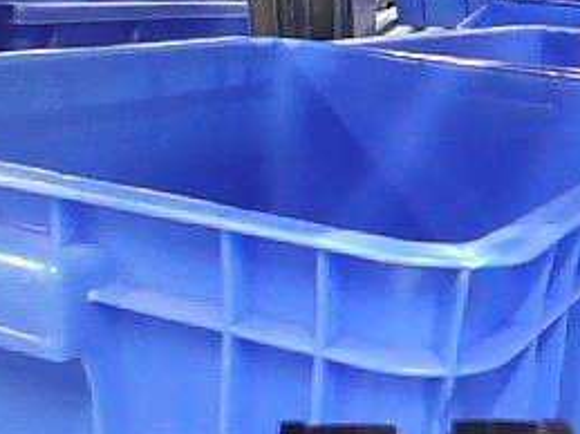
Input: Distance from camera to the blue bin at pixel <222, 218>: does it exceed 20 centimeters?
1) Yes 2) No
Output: 1) Yes
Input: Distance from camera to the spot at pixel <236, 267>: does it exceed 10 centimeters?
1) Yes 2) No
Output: 1) Yes
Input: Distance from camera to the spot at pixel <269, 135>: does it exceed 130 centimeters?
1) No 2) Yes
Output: 1) No
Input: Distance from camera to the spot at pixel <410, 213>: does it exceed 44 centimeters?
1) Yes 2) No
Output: 1) Yes
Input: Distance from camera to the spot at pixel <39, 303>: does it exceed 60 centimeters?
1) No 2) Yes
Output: 1) No
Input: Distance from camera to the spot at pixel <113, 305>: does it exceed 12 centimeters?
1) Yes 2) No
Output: 1) Yes
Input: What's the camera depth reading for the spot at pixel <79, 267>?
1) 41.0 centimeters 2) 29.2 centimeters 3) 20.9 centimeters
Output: 2) 29.2 centimeters
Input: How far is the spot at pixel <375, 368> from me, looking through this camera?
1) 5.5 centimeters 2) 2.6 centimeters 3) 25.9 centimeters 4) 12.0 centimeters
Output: 3) 25.9 centimeters
